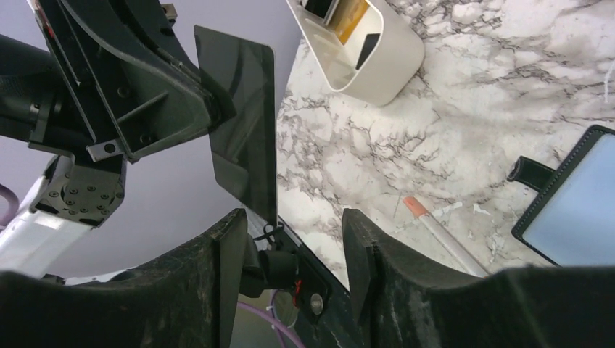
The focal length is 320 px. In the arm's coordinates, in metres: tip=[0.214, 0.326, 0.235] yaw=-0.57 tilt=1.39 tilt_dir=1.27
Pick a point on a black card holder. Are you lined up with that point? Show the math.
Black card holder: pixel (545, 185)
Where the gripper would land if it went straight down: (295, 214)
Error right in the picture ≈ 0.038 m
Error up in the picture ≈ 0.045 m
Picture right, in the arm's axes = (cos(yaw), sin(yaw)) = (cos(-0.57), sin(-0.57)) = (0.842, -0.540)
Picture up, in the arm's axes = (-sin(yaw), cos(yaw)) = (0.540, 0.842)
Move = error right × picture right + error up × picture up = 0.038 × (0.842, -0.540) + 0.045 × (0.540, 0.842) = (0.056, 0.017) m
New position = tip + move = (0.214, 0.326) + (0.056, 0.017) = (0.270, 0.343) m
Length of the move = √(0.056² + 0.017²) = 0.059 m
Lined up (within 0.02 m)? 0.059 ≥ 0.02, so no
